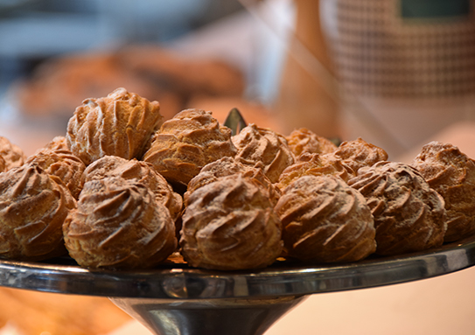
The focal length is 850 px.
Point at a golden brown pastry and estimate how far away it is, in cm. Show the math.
Position in the image: (119, 226)
Edge pixels: (65, 220), (174, 233)
Size in the image = sqrt((174 - 65)^2 + (233 - 220)^2) = 110 px
Real size: about 6.3 cm
Distance from the camera = focal length * real size / size in the image = 850 * 6.3 / 110 = 48.7 cm
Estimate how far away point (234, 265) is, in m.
0.479
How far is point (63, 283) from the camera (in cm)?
47.1
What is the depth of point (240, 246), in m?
0.477
